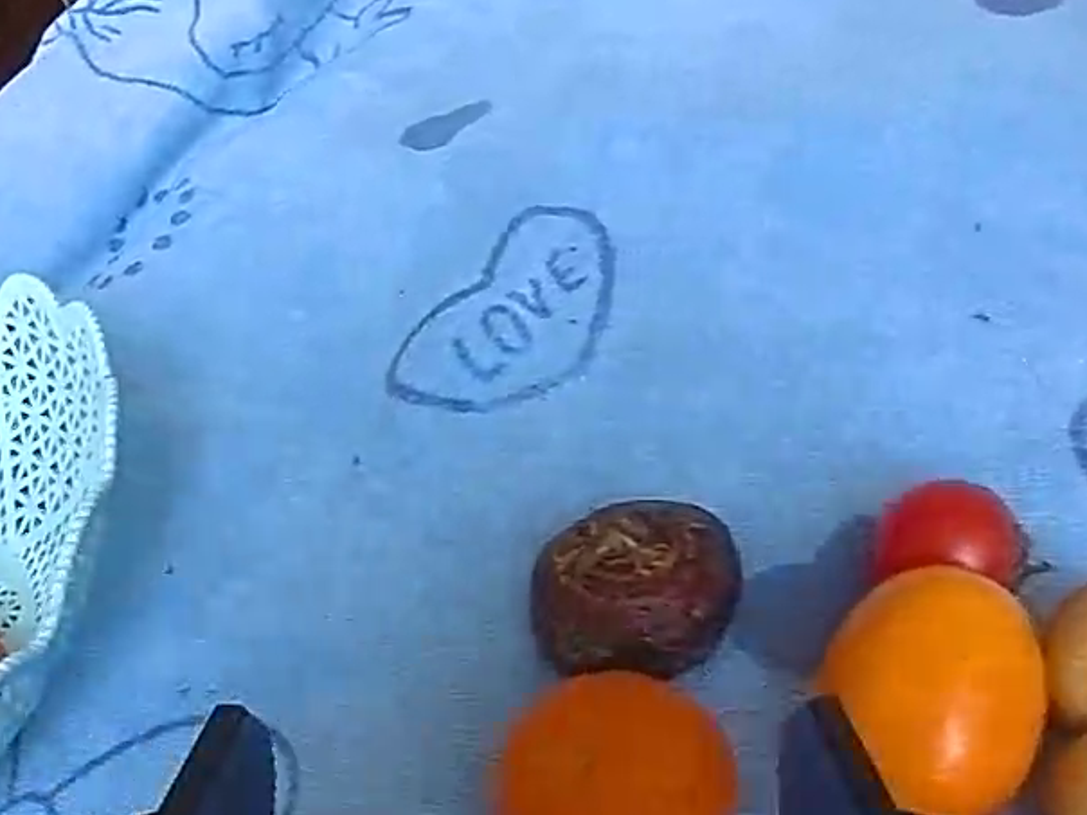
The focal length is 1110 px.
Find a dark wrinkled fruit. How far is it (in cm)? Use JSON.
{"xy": [637, 591], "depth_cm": 19.6}
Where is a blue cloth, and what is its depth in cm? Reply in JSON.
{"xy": [808, 119], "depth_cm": 31.6}
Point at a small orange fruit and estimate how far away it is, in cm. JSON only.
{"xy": [614, 788], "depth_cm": 15.9}
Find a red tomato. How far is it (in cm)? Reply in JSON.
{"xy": [947, 533], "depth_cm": 18.1}
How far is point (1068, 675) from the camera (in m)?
0.155
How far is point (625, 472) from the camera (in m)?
0.245
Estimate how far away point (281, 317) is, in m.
0.331
